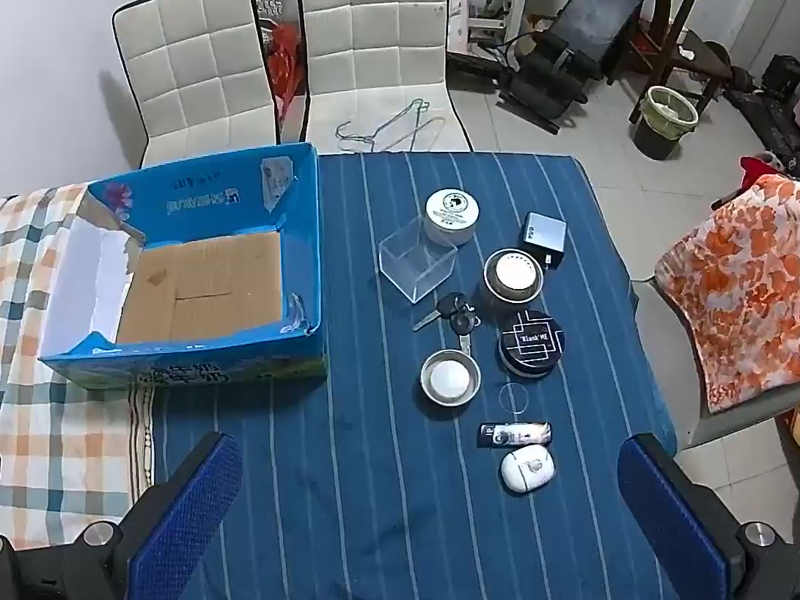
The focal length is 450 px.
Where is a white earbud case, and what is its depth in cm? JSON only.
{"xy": [529, 469], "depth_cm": 42.4}
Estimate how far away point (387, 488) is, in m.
0.425
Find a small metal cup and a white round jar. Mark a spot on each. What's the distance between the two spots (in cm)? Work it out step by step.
Small metal cup: at (449, 378), depth ≈ 46.6 cm
White round jar: at (452, 216), depth ≈ 54.2 cm
Gap in the image plane ≈ 18.4 cm
Depth gap = 54.2 − 46.6 = 7.6 cm
Total distance = √(gap in the image plane² + depth gap²) = √(18.4² + 7.6²) = 19.9 cm
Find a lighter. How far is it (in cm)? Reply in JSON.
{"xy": [515, 434], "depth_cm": 45.2}
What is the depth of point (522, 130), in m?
1.694
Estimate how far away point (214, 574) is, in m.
0.365
